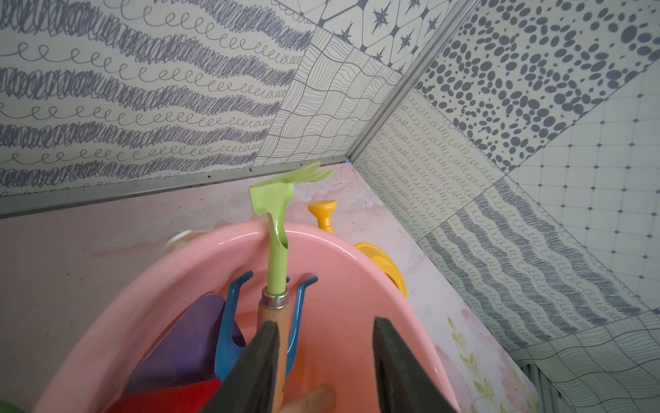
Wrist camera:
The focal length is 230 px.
Q: The purple scoop is on the left or the right of the end effector?
A: left
Q: Which way is the yellow handle seen at (321, 208) from the fingertips, left or right, and how far?
A: left by 0.5 centimeters
Q: Given the gripper's current pointing direction, how far ahead of the fingertips is the yellow handle seen at (321, 208)?
A: around 21.4 centimeters
Q: What is the forward (approach-axis) distance from the jaw tips to the purple scoop?
A: around 2.6 centimeters
Q: What is the vertical displacement of the purple scoop from the gripper axis in the tool frame?
A: down by 6.5 centimeters
